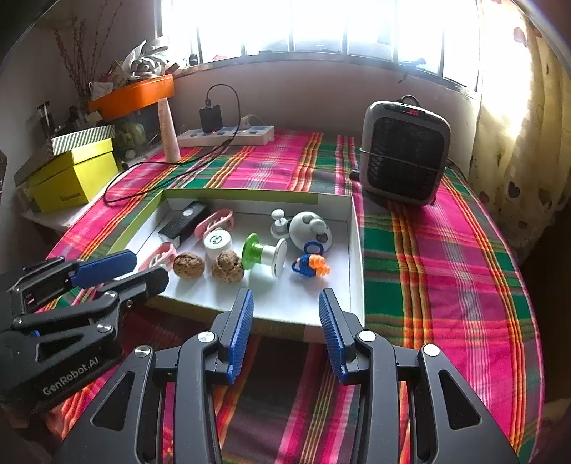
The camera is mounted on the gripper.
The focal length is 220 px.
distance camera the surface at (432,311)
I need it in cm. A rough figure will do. That's 16 cm.
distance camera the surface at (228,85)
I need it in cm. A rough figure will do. That's 49 cm.
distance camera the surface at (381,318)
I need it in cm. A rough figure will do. That's 16 cm.
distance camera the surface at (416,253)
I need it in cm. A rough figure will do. That's 21 cm.
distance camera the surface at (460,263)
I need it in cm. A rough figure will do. That's 19 cm.
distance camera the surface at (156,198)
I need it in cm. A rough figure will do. That's 24 cm.
